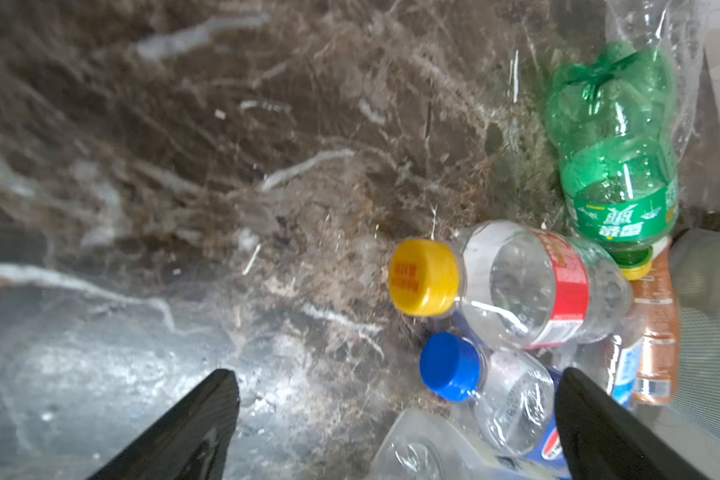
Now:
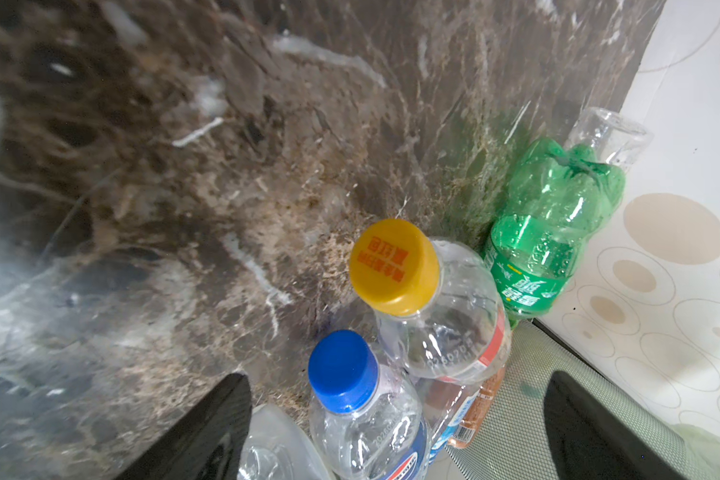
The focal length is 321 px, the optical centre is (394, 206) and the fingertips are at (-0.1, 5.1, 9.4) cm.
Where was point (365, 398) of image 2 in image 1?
[474, 383]
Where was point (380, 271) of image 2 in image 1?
[405, 288]
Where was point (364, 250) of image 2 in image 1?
[393, 275]
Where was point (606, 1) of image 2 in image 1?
out of view
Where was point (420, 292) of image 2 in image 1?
[441, 290]
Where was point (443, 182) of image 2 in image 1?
[464, 174]
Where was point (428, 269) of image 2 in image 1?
[436, 271]
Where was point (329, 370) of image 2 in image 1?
[433, 369]
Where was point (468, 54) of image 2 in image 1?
[411, 77]
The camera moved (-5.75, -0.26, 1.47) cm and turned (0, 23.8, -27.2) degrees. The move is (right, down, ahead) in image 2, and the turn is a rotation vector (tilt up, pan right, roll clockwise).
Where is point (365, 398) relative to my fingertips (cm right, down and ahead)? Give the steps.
Same point in image 1: (474, 383)
Lens distortion: small
Without the rotation = (474, 383) rotated by (0, -23.8, 27.2) degrees = (250, 375)
Parallax in x = 250 - 365 = -115 px
Pixels from centre = 250 - 394 = -144 px
Depth = (focal length * move right - pixels from centre * move ahead) / parallax = (321 * (-5.75) - (-144) * 1.47) / (-115) = (-1845.75 - (-211.68)) / (-115) = -1634.07 / (-115) = 14.2 cm
Right of the camera: about -1.3 cm
Down from the camera: about 7.9 cm
Offset = (right, down, depth) - fingertips = (-1.3, 7.9, 14.2) - (-0.1, 5.1, 9.4) = (-1.2, 2.8, 4.8) cm
Would the fingertips close on that exact spot? no
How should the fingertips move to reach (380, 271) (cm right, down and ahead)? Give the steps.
Same point in image 1: (405, 288)
Lens distortion: small
Without the rotation = (405, 288) rotated by (0, -23.8, 27.2) degrees = (226, 258)
Parallax in x = 226 - 380 = -154 px
Pixels from centre = 226 - 394 = -168 px
Depth = (focal length * move right - pixels from centre * move ahead) / parallax = (321 * (-5.75) - (-168) * 1.47) / (-154) = (-1845.75 - (-246.96)) / (-154) = -1598.79 / (-154) = 10.4 cm
Right of the camera = (x - centre x) * depth / focal length = (380 - 394) * 10.4 / 321 = -0.5 cm
Down from the camera = (y - centre y) * depth / focal length = (271 - 206) * 10.4 / 321 = 2.1 cm
Offset = (right, down, depth) - fingertips = (-0.5, 2.1, 10.4) - (-0.1, 5.1, 9.4) = (-0.4, -3.0, 1.0) cm
Would the fingertips close on that exact spot? no
